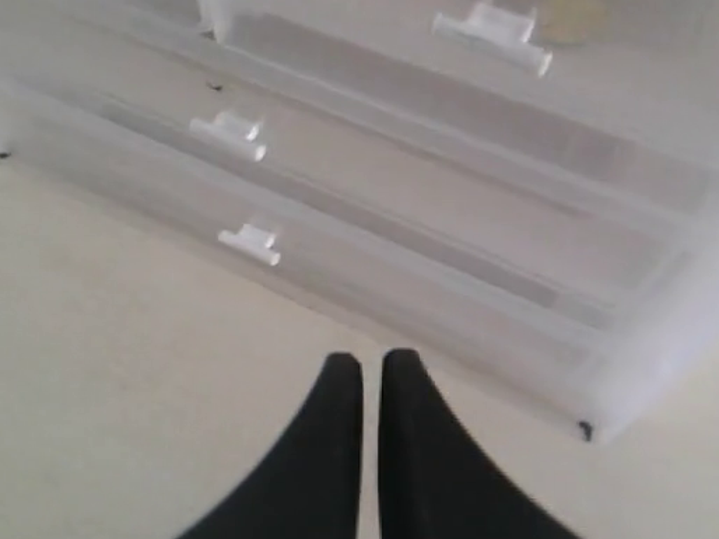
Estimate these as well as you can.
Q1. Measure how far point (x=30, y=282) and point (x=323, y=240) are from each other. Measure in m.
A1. about 0.152 metres

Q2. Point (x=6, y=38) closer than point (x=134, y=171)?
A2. yes

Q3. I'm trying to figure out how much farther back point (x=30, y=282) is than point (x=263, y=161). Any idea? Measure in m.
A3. about 0.071 metres

